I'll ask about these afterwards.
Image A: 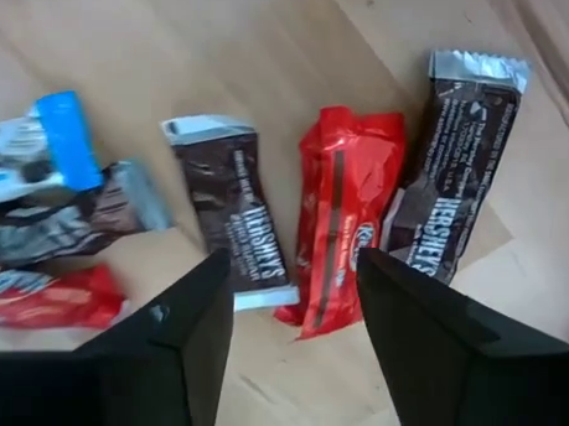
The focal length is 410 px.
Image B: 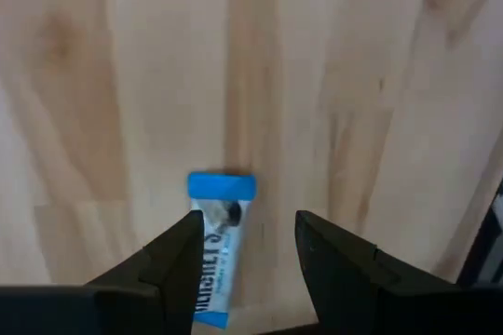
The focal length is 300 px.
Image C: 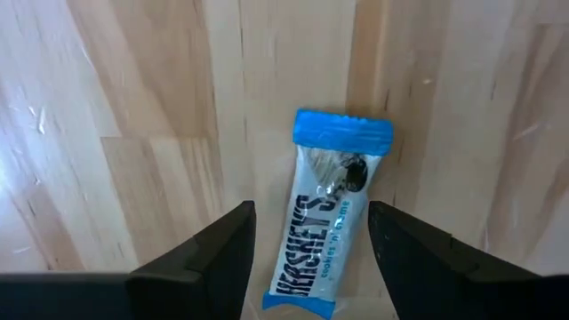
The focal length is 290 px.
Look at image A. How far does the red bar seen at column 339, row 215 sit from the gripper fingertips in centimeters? 2.5 cm
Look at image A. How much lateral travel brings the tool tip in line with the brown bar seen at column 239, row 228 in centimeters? left: 2.0 cm
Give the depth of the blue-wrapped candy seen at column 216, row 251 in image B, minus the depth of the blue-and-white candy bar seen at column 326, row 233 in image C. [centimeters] 4.3 cm
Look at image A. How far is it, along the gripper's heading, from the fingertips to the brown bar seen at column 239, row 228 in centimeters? 3.5 cm
